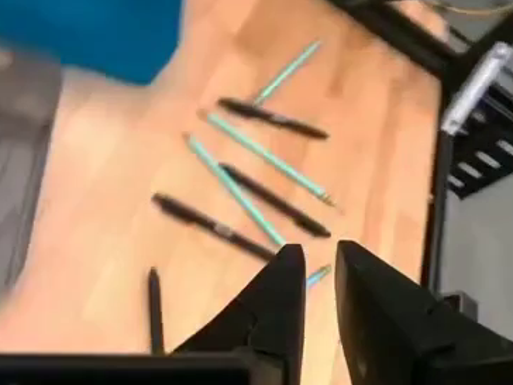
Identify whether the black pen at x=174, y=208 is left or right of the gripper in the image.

Going by the photo, left.

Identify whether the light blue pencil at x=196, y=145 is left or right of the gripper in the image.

Going by the photo, left.

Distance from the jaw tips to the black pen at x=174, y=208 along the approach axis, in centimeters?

30.4 centimeters.

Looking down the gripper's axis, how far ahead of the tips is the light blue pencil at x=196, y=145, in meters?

Estimated 0.366 meters.

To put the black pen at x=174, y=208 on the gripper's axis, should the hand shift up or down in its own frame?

It's down in the gripper's frame.

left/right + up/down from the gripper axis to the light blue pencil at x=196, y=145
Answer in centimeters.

Move 8.6 centimeters left and 6.8 centimeters down.

